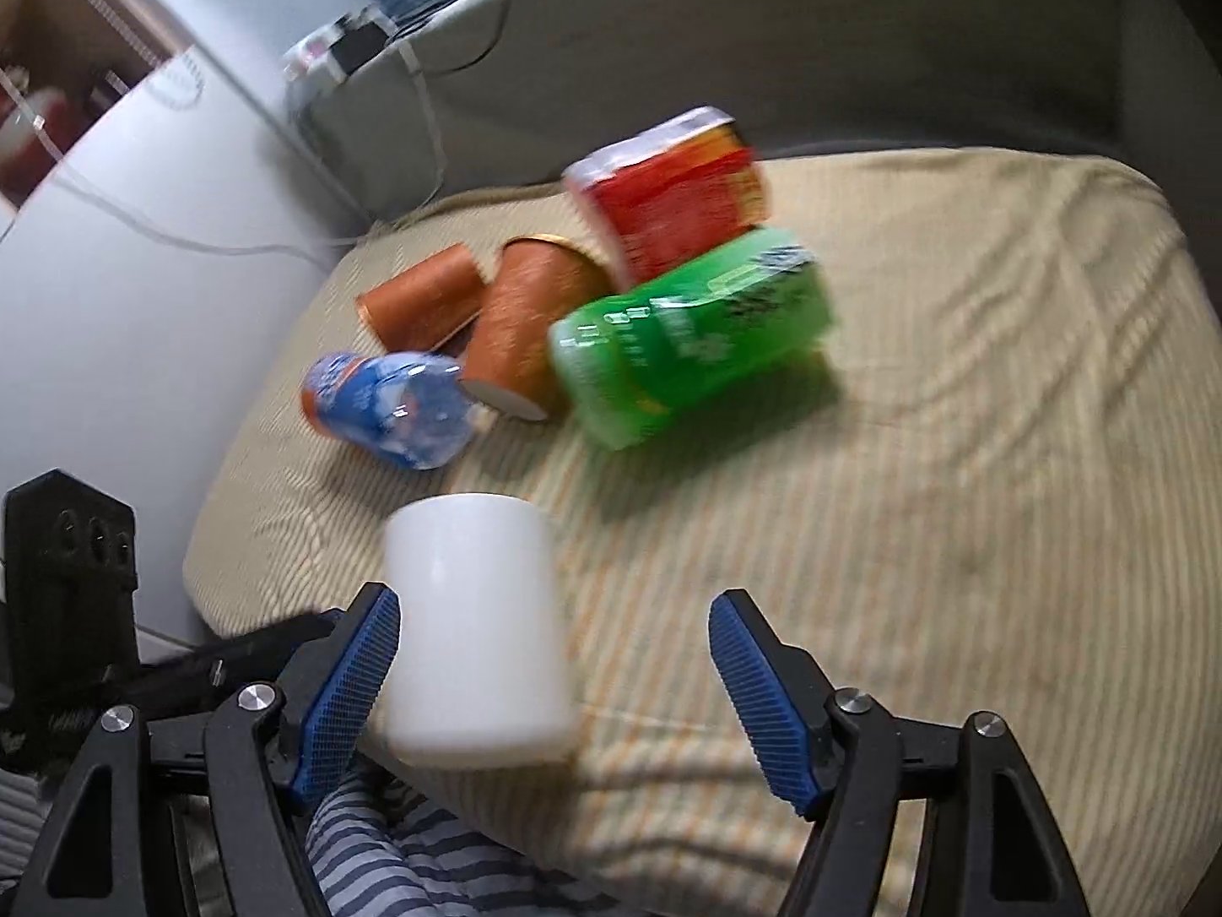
the copper cup near 413,312 width, estimated (mm)	81
the striped cloth near 399,872 vs the green pack farther	striped cloth
